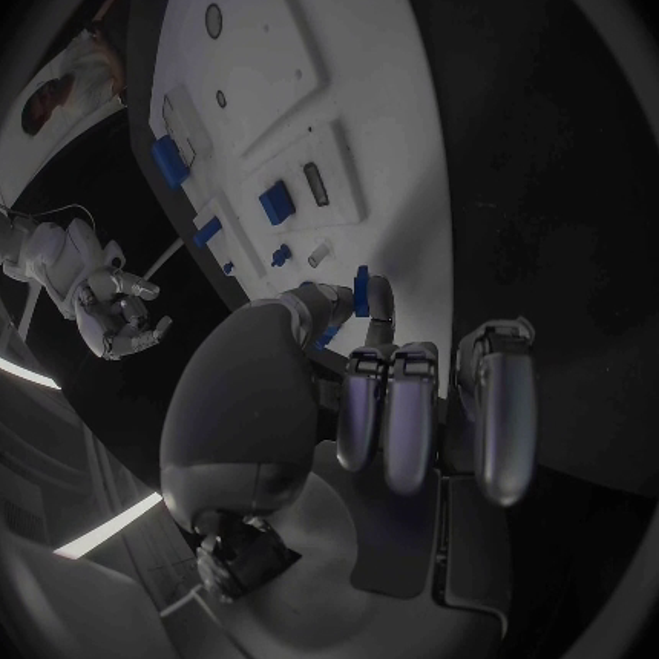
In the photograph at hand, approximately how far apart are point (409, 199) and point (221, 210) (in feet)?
0.690

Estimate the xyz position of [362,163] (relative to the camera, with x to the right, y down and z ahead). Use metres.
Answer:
(0.018, -0.075, 0.101)

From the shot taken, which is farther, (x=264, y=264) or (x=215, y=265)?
(x=215, y=265)

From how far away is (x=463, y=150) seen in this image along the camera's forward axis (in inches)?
2.76

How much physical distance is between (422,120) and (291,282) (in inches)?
7.70

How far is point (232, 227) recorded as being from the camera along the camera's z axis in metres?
0.221

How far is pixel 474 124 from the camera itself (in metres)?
0.060

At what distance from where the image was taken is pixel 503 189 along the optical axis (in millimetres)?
68

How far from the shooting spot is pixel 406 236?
0.116 meters

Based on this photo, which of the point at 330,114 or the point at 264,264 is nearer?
the point at 330,114

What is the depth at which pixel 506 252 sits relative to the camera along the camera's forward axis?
3.33 inches

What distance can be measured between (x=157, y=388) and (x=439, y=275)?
129.0 cm

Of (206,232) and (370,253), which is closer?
(370,253)

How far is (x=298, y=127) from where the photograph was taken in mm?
106

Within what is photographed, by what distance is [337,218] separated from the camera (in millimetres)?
127

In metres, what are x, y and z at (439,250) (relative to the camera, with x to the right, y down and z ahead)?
(0.064, -0.037, 0.108)

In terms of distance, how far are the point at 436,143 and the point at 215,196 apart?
0.229 meters
